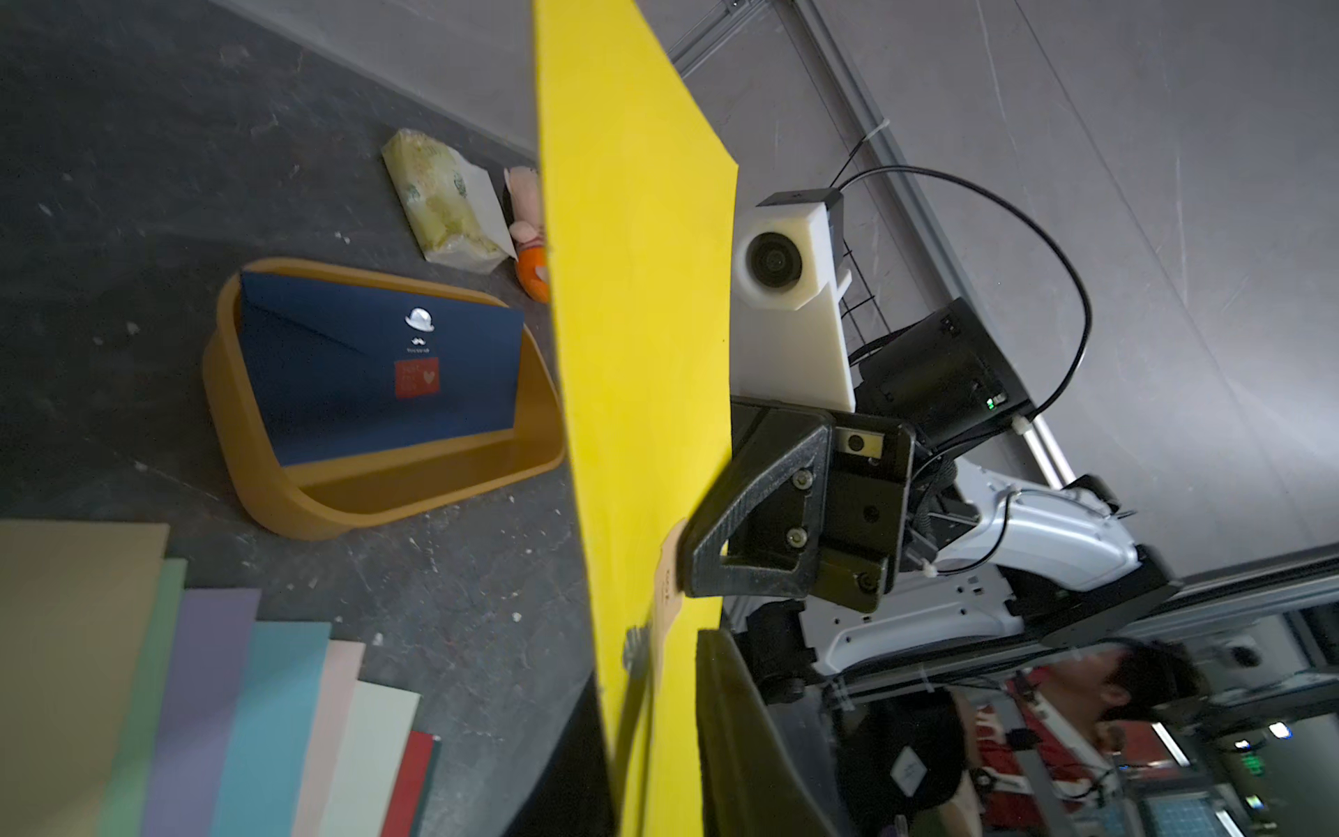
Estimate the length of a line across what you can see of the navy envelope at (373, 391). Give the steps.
True size: about 10.8 cm
Edges: (368, 452), (383, 289)
Size in the image = sqrt((383 - 368)^2 + (452 - 289)^2) = 164 px
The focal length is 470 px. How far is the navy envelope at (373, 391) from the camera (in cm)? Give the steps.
Depth = focal length * true size / size in the image = 470 * 10.8 / 164 = 31.0 cm
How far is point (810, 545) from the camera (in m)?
0.166
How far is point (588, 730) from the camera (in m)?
0.071
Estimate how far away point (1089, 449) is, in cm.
66.8
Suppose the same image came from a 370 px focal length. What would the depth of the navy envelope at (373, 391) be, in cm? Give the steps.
Depth = focal length * true size / size in the image = 370 * 10.8 / 164 = 24.4 cm
